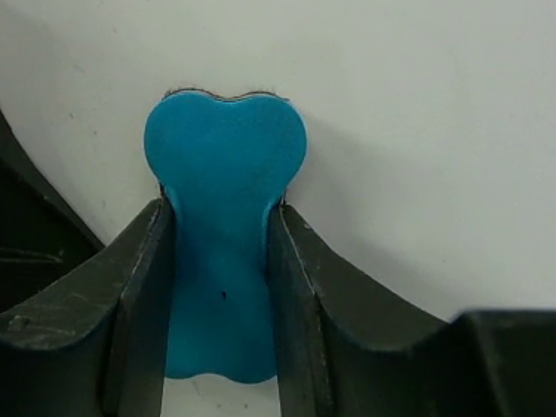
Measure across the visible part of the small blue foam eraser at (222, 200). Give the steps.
Physical size ~ 6.8 cm
Edge pixels: (215, 373), (227, 100)
Size in the image = sqrt((227 - 215)**2 + (373 - 100)**2) = 273 px
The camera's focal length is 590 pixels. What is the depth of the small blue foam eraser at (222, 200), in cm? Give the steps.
Distance from the camera = focal length * physical size / size in the image = 590 * 6.8 / 273 = 14.7 cm
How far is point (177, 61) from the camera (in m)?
0.170
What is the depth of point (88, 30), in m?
0.172
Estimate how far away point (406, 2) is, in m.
0.165
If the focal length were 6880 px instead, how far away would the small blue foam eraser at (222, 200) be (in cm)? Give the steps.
Distance from the camera = focal length * physical size / size in the image = 6880 * 6.8 / 273 = 171.4 cm
